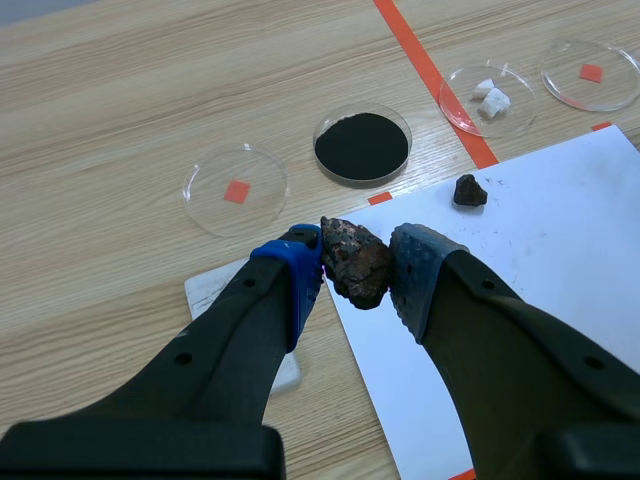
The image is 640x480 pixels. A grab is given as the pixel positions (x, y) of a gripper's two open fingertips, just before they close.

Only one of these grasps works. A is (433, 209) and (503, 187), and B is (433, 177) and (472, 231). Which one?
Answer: A

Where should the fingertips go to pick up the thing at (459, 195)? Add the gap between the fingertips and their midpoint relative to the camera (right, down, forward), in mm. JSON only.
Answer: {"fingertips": [[451, 213], [481, 183]], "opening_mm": 41, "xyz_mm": [118, -41, 325]}

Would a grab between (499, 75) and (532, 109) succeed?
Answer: No

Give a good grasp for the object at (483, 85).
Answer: [[468, 111], [507, 93]]

